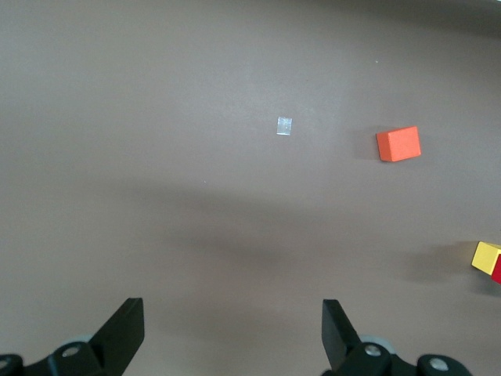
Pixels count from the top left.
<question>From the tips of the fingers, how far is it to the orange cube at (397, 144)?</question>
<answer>~43.4 cm.</answer>
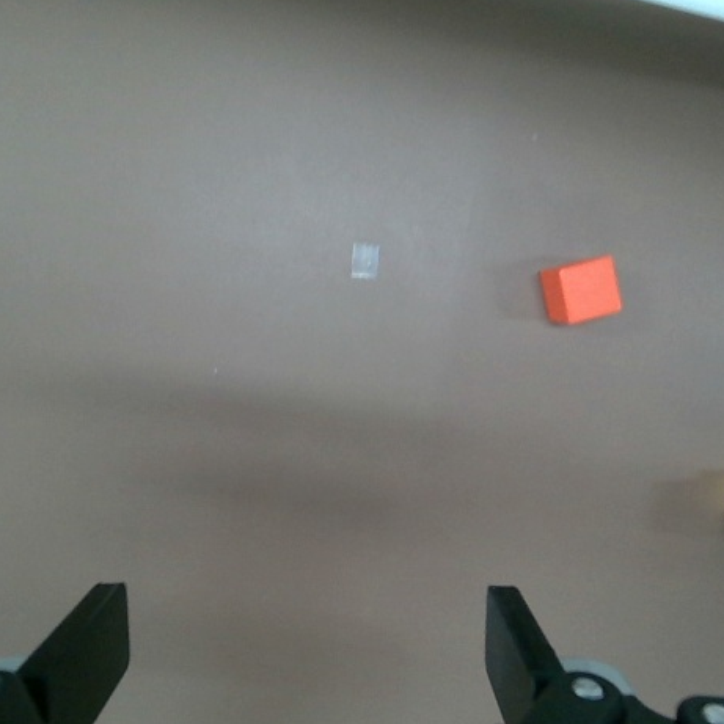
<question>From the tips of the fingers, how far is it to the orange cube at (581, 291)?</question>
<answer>~44.3 cm.</answer>
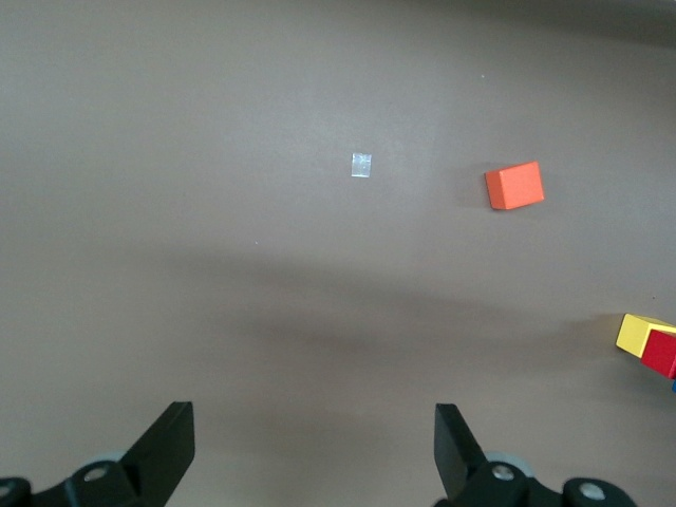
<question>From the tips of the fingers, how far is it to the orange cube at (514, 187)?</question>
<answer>~42.8 cm.</answer>
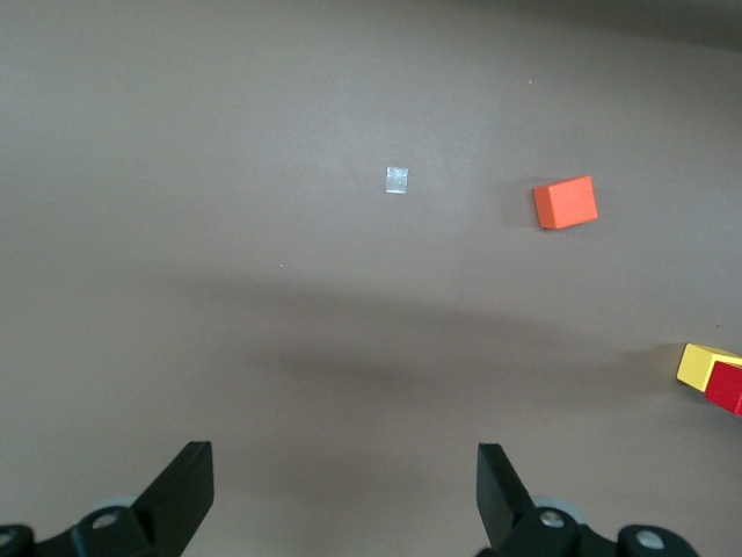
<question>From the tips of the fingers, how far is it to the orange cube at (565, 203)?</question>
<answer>~42.8 cm.</answer>
